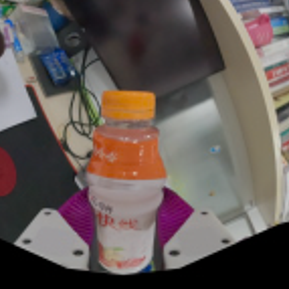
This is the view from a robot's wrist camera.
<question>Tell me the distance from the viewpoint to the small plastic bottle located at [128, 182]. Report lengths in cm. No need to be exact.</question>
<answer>10 centimeters</answer>
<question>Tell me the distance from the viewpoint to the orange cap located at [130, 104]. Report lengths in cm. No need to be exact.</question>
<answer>10 centimeters</answer>
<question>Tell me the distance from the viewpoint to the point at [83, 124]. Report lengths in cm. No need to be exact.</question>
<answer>52 centimeters</answer>
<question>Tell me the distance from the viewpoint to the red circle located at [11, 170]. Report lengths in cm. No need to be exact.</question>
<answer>24 centimeters</answer>
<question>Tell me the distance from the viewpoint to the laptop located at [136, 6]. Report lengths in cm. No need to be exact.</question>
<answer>34 centimeters</answer>
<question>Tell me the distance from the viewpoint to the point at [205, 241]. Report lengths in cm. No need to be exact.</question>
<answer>7 centimeters</answer>
